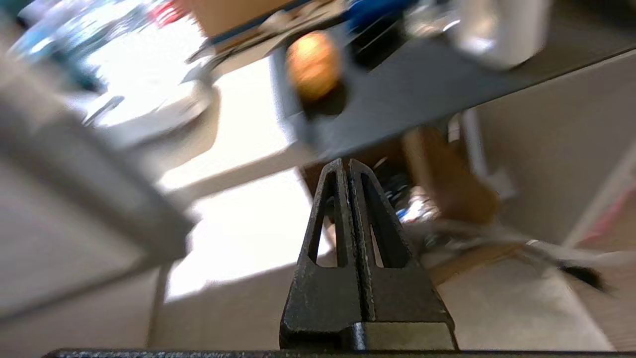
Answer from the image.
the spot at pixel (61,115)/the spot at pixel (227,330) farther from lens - the spot at pixel (227,330)
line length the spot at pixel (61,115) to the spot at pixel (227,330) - 111.9 centimetres
